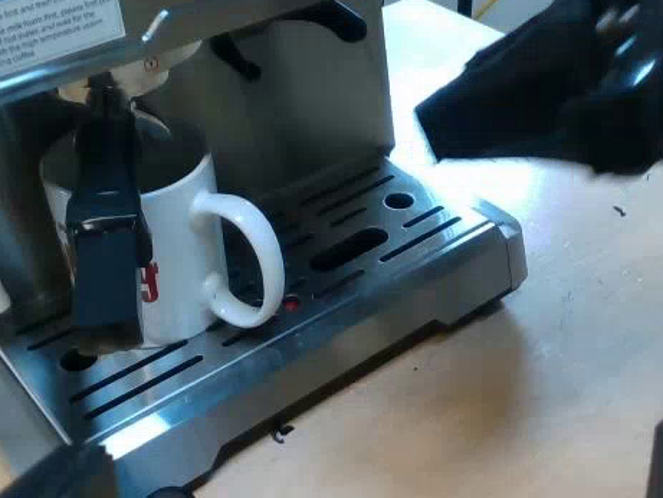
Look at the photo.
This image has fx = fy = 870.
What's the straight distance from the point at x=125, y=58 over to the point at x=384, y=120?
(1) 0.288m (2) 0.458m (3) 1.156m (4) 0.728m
1
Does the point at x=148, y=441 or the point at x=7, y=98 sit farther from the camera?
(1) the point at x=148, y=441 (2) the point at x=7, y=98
1
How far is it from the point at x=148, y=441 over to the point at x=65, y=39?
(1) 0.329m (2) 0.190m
2
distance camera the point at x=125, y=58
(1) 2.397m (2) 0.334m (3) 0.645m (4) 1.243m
2
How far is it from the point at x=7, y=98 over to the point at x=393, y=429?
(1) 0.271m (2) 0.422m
1
